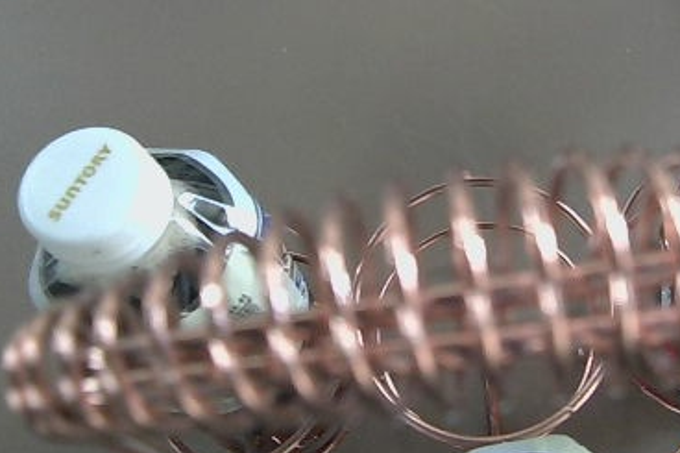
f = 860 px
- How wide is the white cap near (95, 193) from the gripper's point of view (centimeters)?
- About 3.0 cm
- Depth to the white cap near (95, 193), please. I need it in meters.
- About 0.192 m
